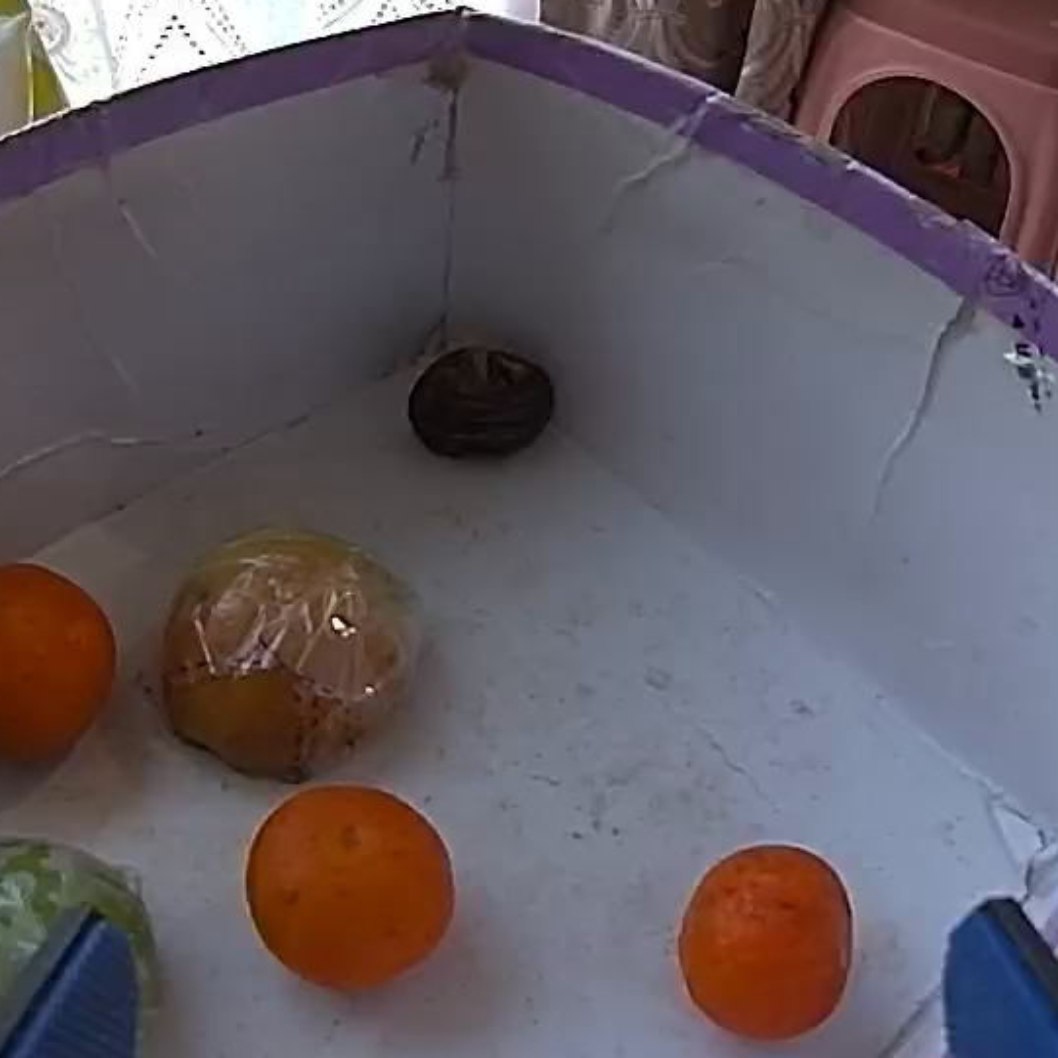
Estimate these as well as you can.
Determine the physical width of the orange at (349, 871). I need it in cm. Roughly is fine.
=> 4 cm.
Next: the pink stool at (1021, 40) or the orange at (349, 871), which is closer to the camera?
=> The orange.
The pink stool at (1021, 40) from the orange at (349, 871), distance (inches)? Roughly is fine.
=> 39 in.
